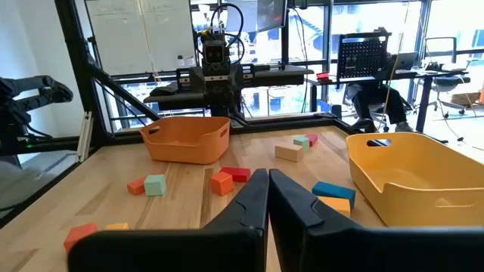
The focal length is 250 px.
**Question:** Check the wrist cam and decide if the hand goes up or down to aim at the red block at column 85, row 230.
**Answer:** down

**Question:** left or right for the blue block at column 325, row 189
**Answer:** right

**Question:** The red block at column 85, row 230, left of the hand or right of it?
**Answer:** left

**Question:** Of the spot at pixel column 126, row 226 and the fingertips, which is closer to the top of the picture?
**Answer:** the fingertips

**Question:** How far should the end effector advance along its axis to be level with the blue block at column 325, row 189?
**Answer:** about 24.1 centimeters

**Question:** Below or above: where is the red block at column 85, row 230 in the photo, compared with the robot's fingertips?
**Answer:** below

